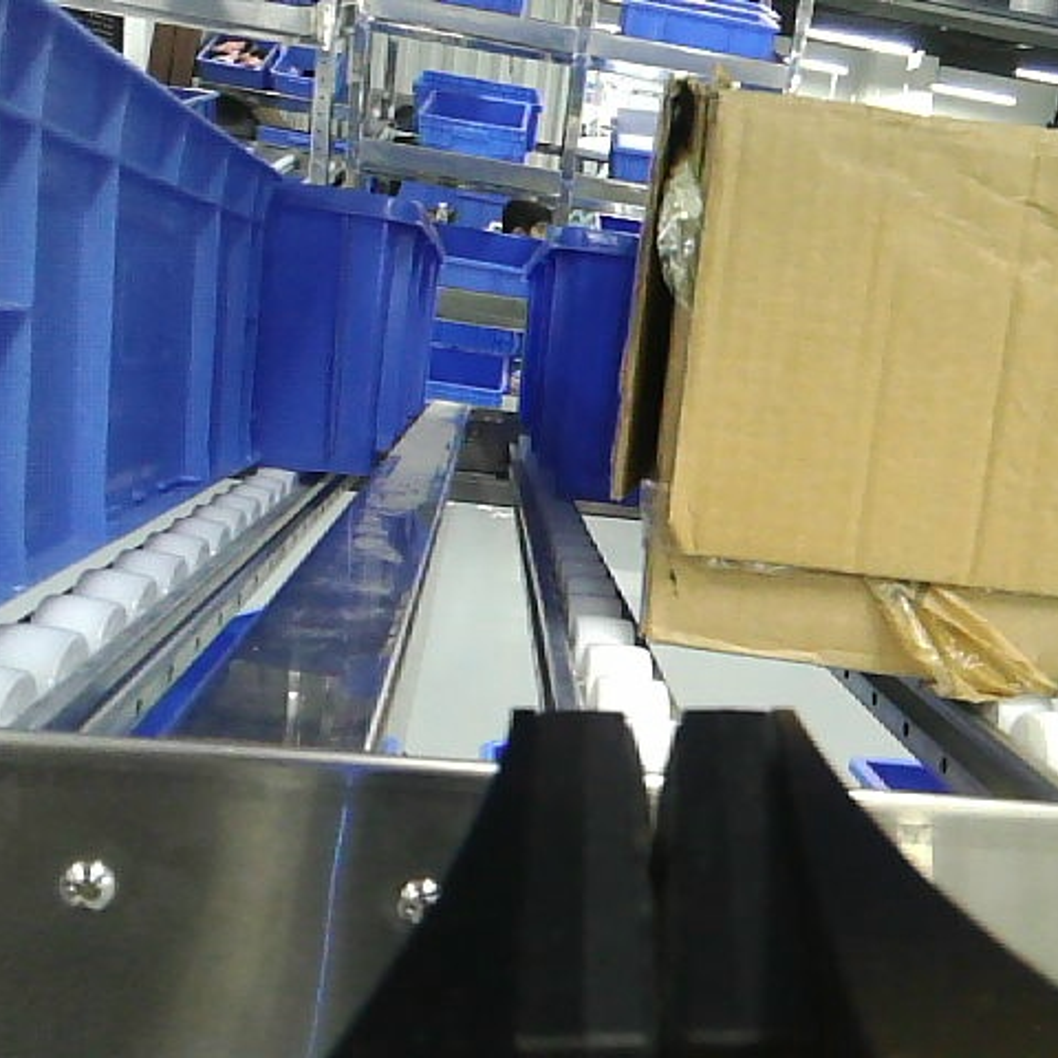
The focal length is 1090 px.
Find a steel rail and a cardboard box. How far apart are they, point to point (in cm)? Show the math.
Steel rail: pixel (214, 904), depth ~ 19.1 cm
Cardboard box: pixel (984, 375), depth ~ 36.9 cm
Difference across the image ~ 21.8 cm
Depth difference = 36.9 - 19.1 = 17.8 cm
Straight-line distance = sqrt(difference across the image**2 + depth difference**2) = sqrt(21.8**2 + 17.8**2) = 28.1 cm
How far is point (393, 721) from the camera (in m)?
0.248
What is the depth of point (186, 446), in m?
0.514
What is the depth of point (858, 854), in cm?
8.5
